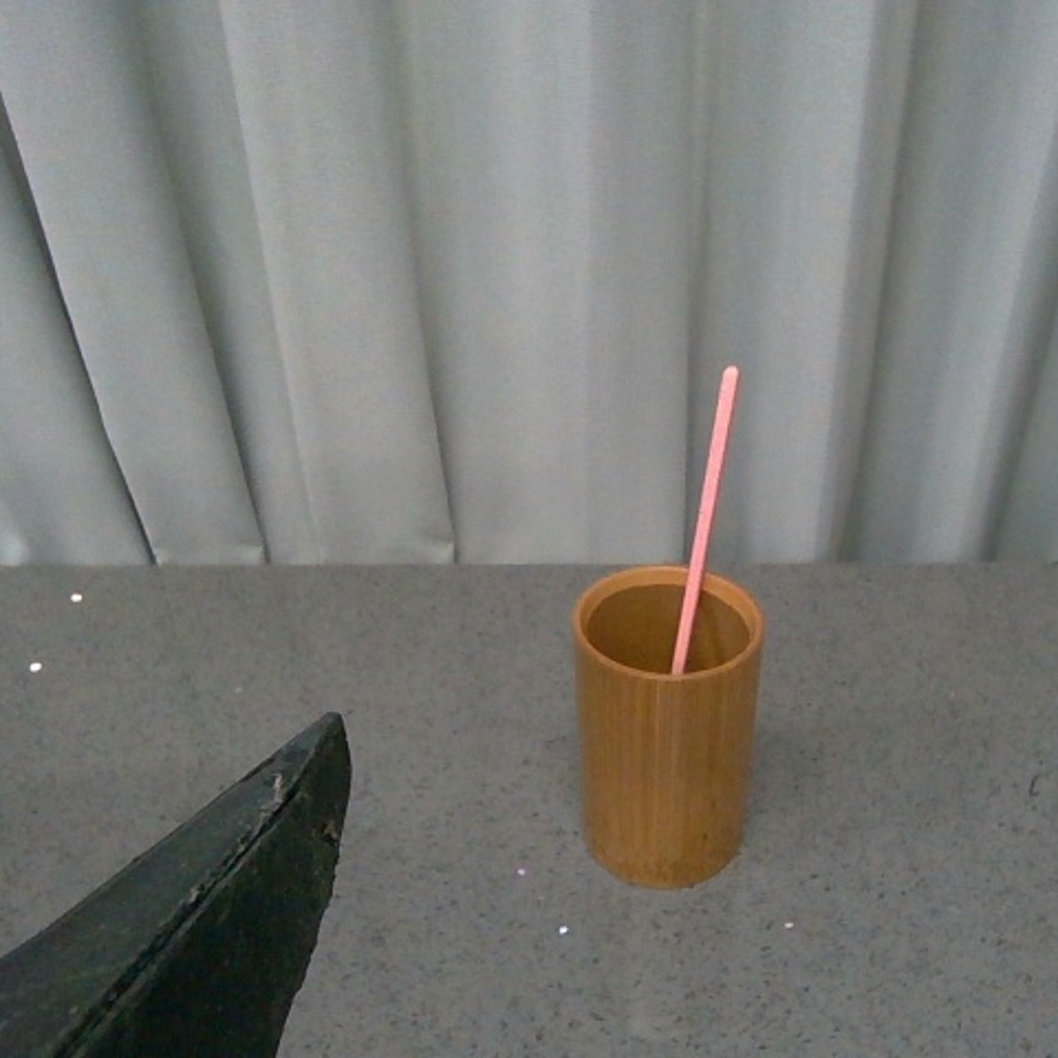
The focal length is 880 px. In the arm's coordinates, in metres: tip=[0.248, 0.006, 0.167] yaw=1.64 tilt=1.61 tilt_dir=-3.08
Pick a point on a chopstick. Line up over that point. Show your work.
Chopstick: at (704, 519)
Going straight down, the gripper lands: below the picture
Offset right in the picture: about 0.026 m
Offset up in the picture: about 0.279 m
Picture right, in the arm's axes = (cos(yaw), sin(yaw)) = (cos(1.64), sin(1.64)) = (-0.069, 0.998)
Picture up, in the arm's axes = (-sin(yaw), cos(yaw)) = (-0.998, -0.069)
Move = offset right * picture right + offset up * picture up = 0.026 * (-0.069, 0.998) + 0.279 * (-0.998, -0.069) = (-0.280, 0.007) m
Goal = tip + move = (0.248, 0.006) + (-0.280, 0.007) = (-0.032, 0.013) m
Distance to move = sqrt((-0.280)^2 + 0.007^2) = 0.280 m
Already lined up (within 0.02 m)? 0.280 >= 0.02, so no
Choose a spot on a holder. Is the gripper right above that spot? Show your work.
Holder: at (666, 763)
Going straight down, the gripper lands: below the picture
Offset right in the picture: about 0.005 m
Offset up in the picture: about 0.204 m
Picture right, in the arm's axes = (cos(yaw), sin(yaw)) = (cos(1.64), sin(1.64)) = (-0.069, 0.998)
Picture up, in the arm's axes = (-sin(yaw), cos(yaw)) = (-0.998, -0.069)
Move = offset right * picture right + offset up * picture up = 0.005 * (-0.069, 0.998) + 0.204 * (-0.998, -0.069) = (-0.204, -0.009) m
Goal = tip + move = (0.248, 0.006) + (-0.204, -0.009) = (0.044, -0.003) m
Distance to move = sqrt((-0.204)^2 + (-0.009)^2) = 0.204 m
Lined up (within 0.02 m)? 0.204 >= 0.02, so no
